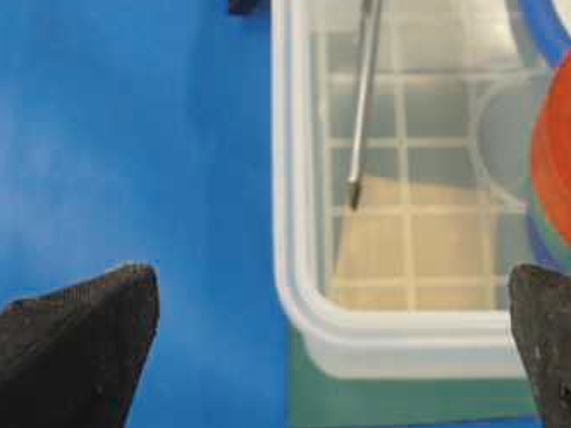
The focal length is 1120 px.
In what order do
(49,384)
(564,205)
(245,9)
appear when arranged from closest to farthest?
(49,384) < (564,205) < (245,9)

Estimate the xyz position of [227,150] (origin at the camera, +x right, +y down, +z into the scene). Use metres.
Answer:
(-0.019, -0.021, 0.364)

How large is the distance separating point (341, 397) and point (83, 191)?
106mm

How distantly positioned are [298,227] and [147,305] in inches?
4.32

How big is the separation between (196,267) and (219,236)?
0.040 feet

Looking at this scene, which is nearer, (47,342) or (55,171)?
(47,342)

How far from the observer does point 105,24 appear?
1.258 feet

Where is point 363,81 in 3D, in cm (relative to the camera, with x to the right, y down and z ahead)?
(2.5, -4.2, 36.0)

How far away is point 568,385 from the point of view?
0.124 metres

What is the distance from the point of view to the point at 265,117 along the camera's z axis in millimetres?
368

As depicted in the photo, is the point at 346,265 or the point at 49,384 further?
the point at 346,265

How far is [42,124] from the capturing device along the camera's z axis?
0.370 m

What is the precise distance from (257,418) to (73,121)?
0.116 metres

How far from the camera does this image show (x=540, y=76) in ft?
1.212

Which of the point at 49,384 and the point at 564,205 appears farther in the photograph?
the point at 564,205

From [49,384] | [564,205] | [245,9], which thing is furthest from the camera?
[245,9]

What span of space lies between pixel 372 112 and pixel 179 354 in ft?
0.331

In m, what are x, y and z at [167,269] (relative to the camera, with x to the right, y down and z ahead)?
(-0.036, 0.017, 0.348)

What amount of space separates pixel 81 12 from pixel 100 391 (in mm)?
268

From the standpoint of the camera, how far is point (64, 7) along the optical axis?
1.269ft

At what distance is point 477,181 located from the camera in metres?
0.356

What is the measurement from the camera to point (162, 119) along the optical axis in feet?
1.210

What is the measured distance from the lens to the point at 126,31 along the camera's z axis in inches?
15.04
